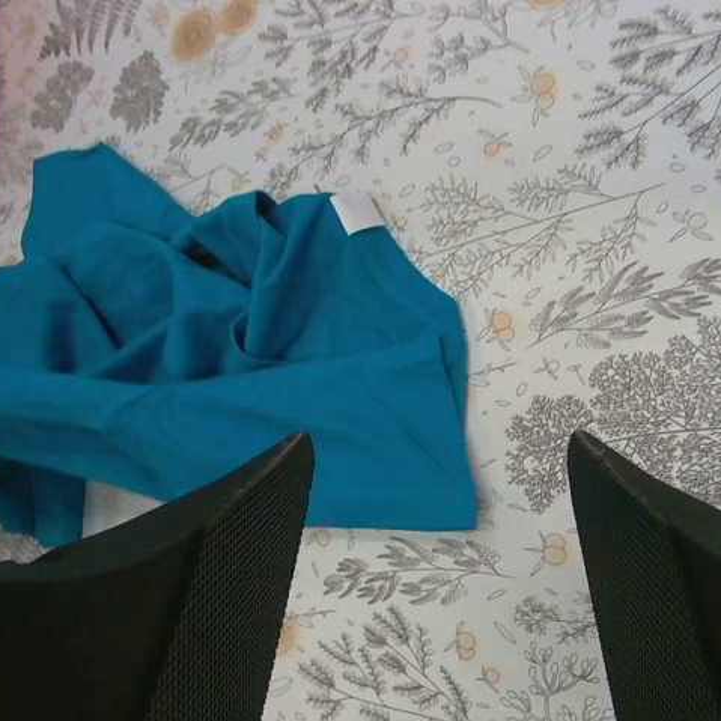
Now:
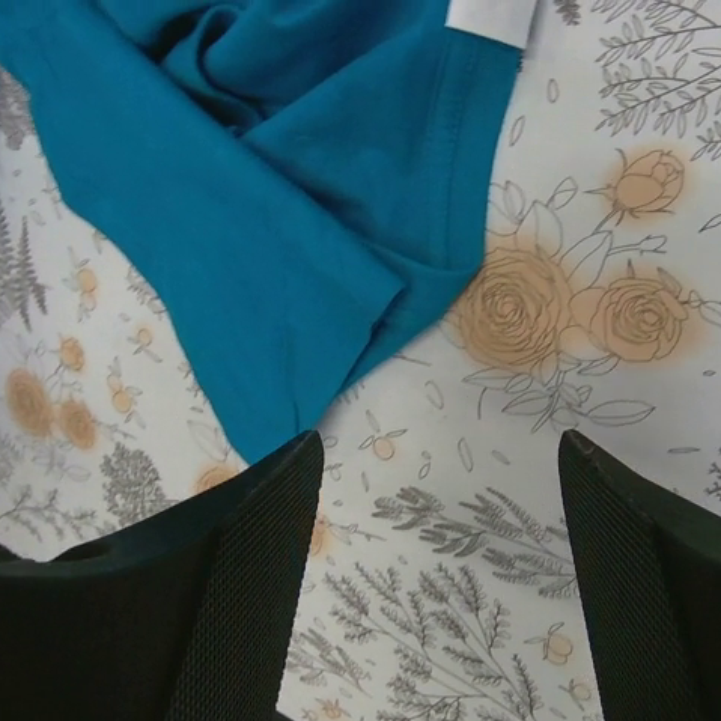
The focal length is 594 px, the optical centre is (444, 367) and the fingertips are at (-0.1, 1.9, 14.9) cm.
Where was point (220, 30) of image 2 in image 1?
[243, 330]
